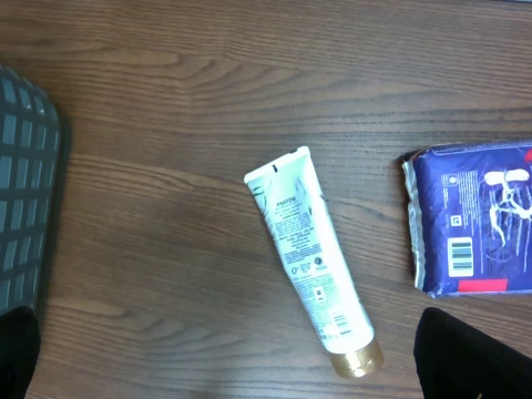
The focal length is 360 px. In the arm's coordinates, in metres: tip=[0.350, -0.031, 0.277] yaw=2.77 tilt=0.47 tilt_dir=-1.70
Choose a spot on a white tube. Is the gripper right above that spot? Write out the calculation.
White tube: at (282, 183)
Where the gripper would land: (253, 232)
Error right in the picture: about 0.028 m
Error up in the picture: about 0.050 m
Picture right, in the arm's axes = (cos(yaw), sin(yaw)) = (cos(2.77), sin(2.77)) = (-0.932, 0.363)
Picture up, in the arm's axes = (-sin(yaw), cos(yaw)) = (-0.363, -0.932)
Move = error right * picture right + error up * picture up = 0.028 * (-0.932, 0.363) + 0.050 * (-0.363, -0.932) = (-0.044, -0.036) m
New position = tip + move = (0.350, -0.031) + (-0.044, -0.036) = (0.306, -0.067) m
Length of the move = sqrt((-0.044)^2 + (-0.036)^2) = 0.057 m
Lined up (within 0.02 m)? 0.057 >= 0.02, so no
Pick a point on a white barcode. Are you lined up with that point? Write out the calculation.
White barcode: at (461, 243)
Where the gripper would land: (253, 232)
Error right in the picture: about 0.175 m
Error up in the picture: about -0.001 m
Picture right, in the arm's axes = (cos(yaw), sin(yaw)) = (cos(2.77), sin(2.77)) = (-0.932, 0.363)
Picture up, in the arm's axes = (-sin(yaw), cos(yaw)) = (-0.363, -0.932)
Move = error right * picture right + error up * picture up = 0.175 * (-0.932, 0.363) + (-0.001) * (-0.363, -0.932) = (-0.163, 0.064) m
New position = tip + move = (0.350, -0.031) + (-0.163, 0.064) = (0.187, 0.033) m
Length of the move = sqrt((-0.163)^2 + 0.064^2) = 0.175 m
Lined up (within 0.02 m)? 0.175 >= 0.02, so no
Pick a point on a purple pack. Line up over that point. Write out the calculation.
Purple pack: at (491, 188)
Where the gripper would land: (253, 232)
Error right in the picture: about 0.195 m
Error up in the picture: about 0.044 m
Picture right, in the arm's axes = (cos(yaw), sin(yaw)) = (cos(2.77), sin(2.77)) = (-0.932, 0.363)
Picture up, in the arm's axes = (-sin(yaw), cos(yaw)) = (-0.363, -0.932)
Move = error right * picture right + error up * picture up = 0.195 * (-0.932, 0.363) + 0.044 * (-0.363, -0.932) = (-0.198, 0.030) m
New position = tip + move = (0.350, -0.031) + (-0.198, 0.030) = (0.152, -0.001) m
Length of the move = sqrt((-0.198)^2 + 0.030^2) = 0.200 m
Lined up already (within 0.02 m)? 0.200 >= 0.02, so no
